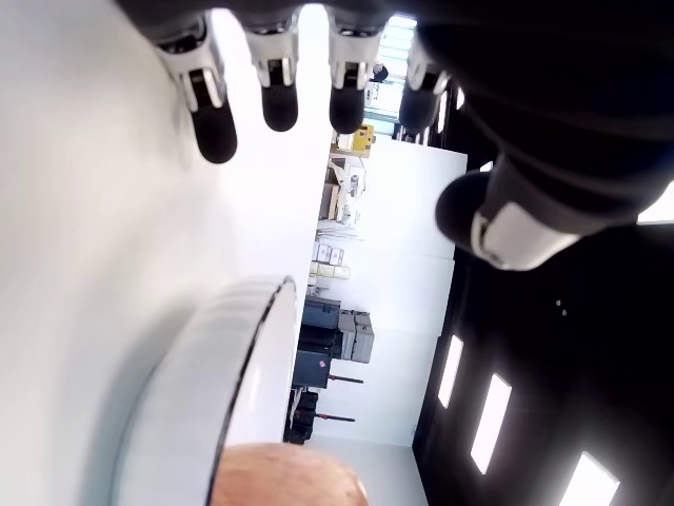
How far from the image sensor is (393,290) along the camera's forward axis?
4.14 m

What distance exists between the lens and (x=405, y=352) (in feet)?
13.62

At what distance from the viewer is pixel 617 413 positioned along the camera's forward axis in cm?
182.3

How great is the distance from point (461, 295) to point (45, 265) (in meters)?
4.20

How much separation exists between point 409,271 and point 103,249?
411.2 cm

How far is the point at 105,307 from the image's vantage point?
8.8cm

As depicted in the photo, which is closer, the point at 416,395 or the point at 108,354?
the point at 108,354

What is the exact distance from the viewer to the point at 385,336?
4.14m

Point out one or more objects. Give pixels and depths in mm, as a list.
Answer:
- apple (290, 477): 113 mm

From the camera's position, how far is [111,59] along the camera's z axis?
0.07 meters

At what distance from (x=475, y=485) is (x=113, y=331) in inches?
137.16

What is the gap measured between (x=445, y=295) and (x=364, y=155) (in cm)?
153.4

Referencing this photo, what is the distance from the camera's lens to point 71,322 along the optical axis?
0.07 metres

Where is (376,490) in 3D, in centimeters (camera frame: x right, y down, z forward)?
(38.3, 215.4, 356.1)

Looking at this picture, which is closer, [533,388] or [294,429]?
[533,388]

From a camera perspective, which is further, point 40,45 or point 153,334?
point 153,334

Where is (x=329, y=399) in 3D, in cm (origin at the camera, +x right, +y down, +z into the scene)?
(-5.4, 141.7, 418.8)

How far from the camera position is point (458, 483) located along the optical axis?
10.222 ft
